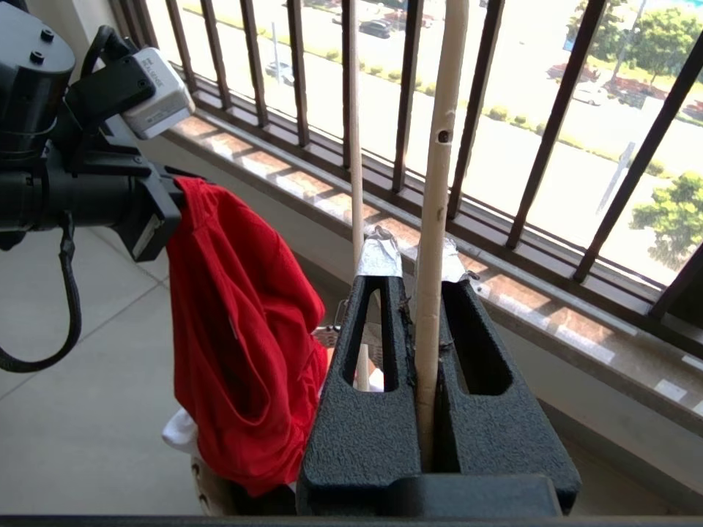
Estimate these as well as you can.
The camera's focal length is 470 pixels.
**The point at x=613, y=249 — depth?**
80.9 centimetres

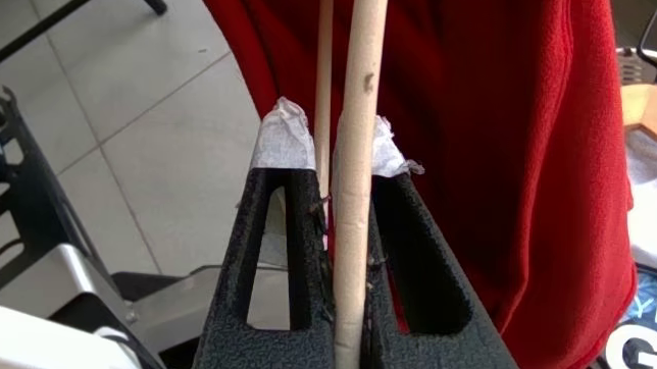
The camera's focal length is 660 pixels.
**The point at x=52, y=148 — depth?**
125.3 centimetres

